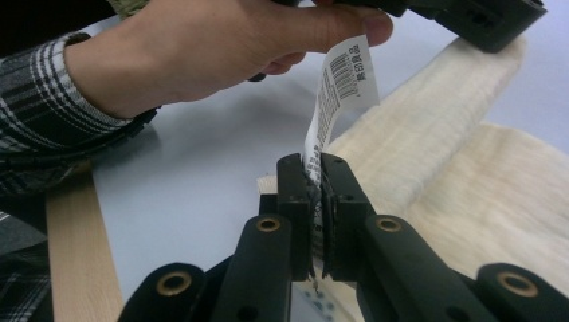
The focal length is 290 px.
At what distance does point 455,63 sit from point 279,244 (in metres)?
0.140

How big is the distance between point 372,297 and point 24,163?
0.728ft

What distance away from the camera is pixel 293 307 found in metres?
0.146

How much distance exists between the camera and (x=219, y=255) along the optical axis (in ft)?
0.557

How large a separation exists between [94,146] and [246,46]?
0.131 metres

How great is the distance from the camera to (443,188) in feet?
0.552

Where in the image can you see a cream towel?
(463, 154)

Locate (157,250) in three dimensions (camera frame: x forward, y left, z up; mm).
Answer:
(178, 77, -55)

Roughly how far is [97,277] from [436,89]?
225mm

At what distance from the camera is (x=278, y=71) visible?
0.196 meters

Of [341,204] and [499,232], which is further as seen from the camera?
[499,232]

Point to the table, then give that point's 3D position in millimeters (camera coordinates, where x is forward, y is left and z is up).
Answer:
[193, 175], at (207, 64, -10)

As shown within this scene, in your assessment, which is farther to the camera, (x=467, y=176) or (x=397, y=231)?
(x=467, y=176)

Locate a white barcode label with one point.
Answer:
(336, 94)

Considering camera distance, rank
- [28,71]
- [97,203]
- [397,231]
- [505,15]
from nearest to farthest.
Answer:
1. [397,231]
2. [505,15]
3. [28,71]
4. [97,203]

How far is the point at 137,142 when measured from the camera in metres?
0.235

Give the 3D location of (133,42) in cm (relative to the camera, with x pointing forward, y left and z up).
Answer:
(16.0, 8.3, 6.5)

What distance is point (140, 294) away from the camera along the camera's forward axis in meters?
0.053

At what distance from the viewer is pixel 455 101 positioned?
0.469 feet

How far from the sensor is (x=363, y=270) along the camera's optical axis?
2.91 inches
